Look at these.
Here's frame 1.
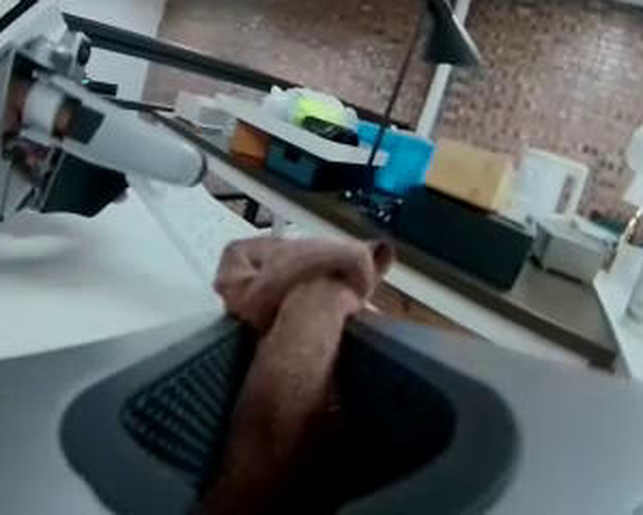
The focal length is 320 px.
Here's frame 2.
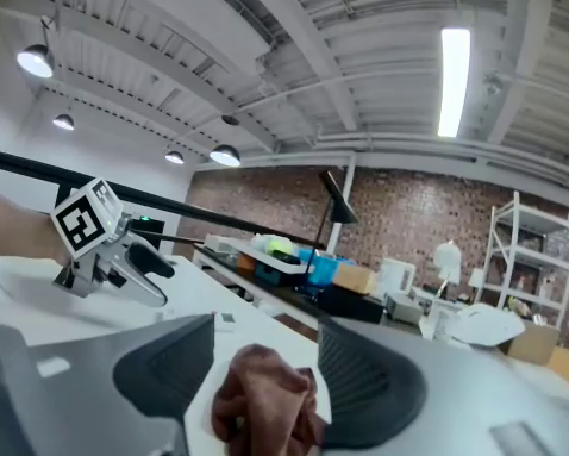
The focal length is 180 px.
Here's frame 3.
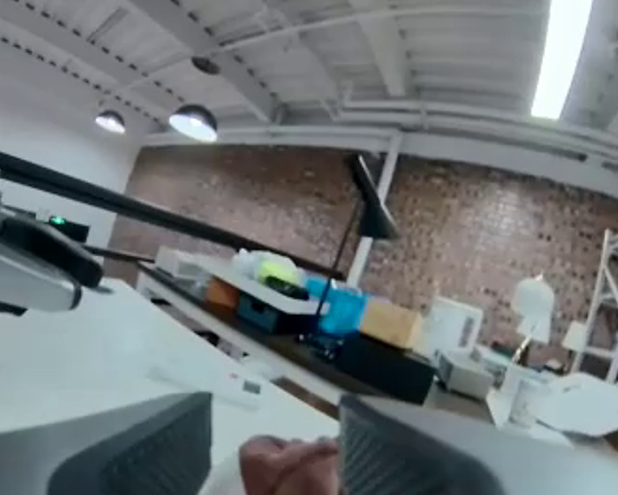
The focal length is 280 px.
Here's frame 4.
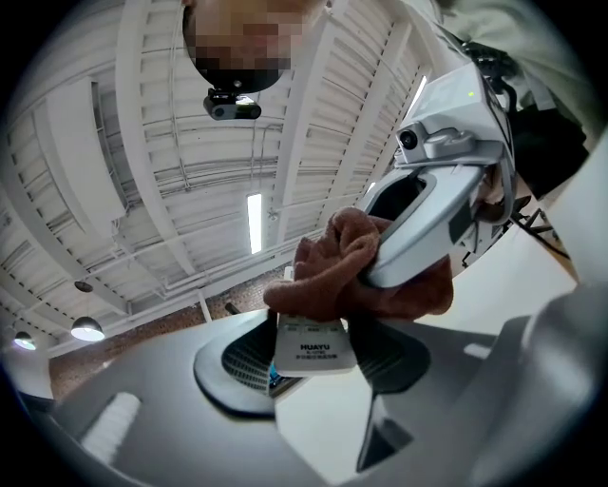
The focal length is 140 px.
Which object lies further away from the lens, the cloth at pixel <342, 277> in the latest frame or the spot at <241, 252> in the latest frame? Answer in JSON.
{"answer": "spot at <241, 252> in the latest frame"}
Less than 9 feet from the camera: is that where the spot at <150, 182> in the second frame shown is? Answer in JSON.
{"answer": false}
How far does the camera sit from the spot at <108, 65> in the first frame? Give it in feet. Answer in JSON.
{"answer_ft": 14.6}
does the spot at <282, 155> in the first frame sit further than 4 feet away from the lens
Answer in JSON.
{"answer": false}
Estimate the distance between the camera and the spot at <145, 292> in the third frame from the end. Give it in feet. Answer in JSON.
{"answer_ft": 0.6}
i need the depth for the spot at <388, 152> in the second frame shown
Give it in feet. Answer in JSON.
{"answer_ft": 8.4}
